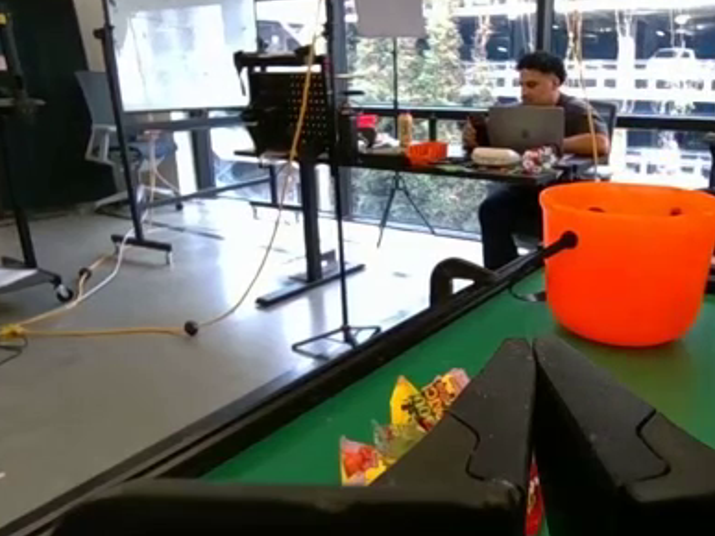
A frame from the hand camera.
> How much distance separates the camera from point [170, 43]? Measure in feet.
11.9
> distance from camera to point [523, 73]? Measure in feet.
7.9
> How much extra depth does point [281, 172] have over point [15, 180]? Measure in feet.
3.0
